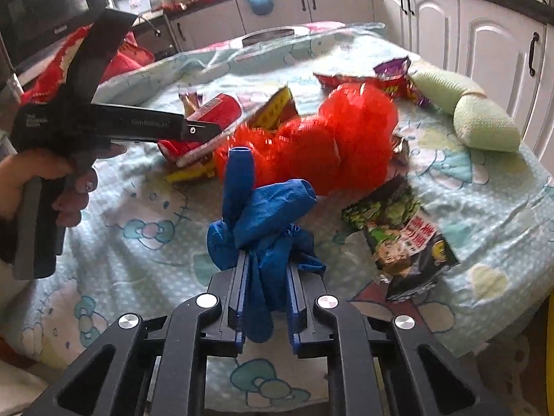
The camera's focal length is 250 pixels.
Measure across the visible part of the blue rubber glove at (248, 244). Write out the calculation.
True size ≈ 5.4 cm
Edges: (208, 250), (312, 236)
Size in the image = sqrt((312 - 208)^2 + (250 - 236)^2) = 105 px
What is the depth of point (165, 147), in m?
0.215
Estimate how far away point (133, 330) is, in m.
0.061
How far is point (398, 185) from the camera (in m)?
0.156
